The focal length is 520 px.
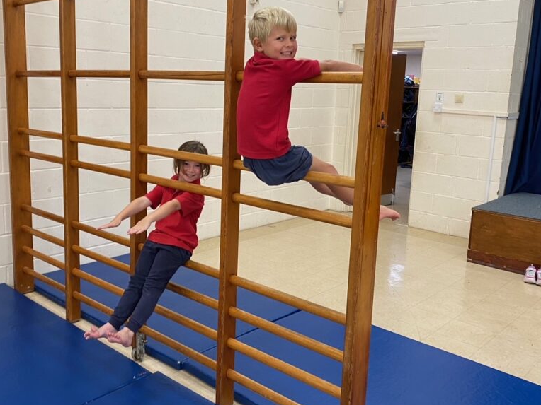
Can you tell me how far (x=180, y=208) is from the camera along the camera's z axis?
2.43 metres

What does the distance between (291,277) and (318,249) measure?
913 millimetres

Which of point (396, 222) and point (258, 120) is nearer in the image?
point (258, 120)

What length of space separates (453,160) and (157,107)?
10.3 ft

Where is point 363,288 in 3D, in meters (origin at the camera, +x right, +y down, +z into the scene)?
(0.34, 0.31, 1.91)

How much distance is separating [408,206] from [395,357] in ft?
13.2

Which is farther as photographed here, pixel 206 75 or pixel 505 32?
pixel 505 32

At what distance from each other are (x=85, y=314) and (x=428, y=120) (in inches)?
162

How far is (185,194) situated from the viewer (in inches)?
96.7

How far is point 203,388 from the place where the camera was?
100 inches

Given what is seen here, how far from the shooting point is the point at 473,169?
17.8 feet

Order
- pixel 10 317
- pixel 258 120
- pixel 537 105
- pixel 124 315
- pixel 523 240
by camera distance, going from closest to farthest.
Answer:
pixel 258 120, pixel 124 315, pixel 10 317, pixel 523 240, pixel 537 105

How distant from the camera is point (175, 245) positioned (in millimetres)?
2481

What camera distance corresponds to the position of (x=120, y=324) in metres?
2.50

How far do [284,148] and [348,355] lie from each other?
31.7 inches

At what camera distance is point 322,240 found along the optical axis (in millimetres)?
5362

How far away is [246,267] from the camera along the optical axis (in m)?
4.40

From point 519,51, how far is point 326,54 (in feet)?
6.92

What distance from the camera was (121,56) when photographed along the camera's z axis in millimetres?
4175

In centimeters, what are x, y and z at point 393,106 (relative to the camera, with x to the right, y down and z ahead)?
(165, -130, 703)

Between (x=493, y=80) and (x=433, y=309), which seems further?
(x=493, y=80)

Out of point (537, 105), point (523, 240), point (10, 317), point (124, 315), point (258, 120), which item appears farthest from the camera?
point (537, 105)

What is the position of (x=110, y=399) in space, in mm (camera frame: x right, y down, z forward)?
(-725, 896, 2373)
